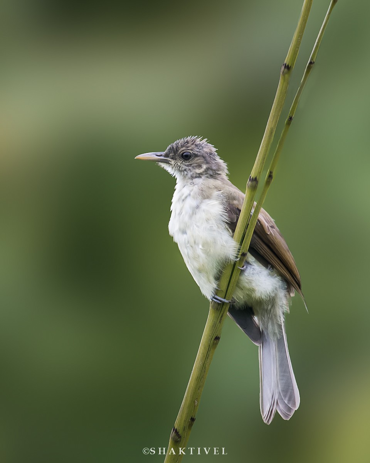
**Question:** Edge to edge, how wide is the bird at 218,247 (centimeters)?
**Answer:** around 5.5 cm

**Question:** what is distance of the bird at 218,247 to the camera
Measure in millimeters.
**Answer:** around 398 mm

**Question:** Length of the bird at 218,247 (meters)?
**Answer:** around 0.166 m

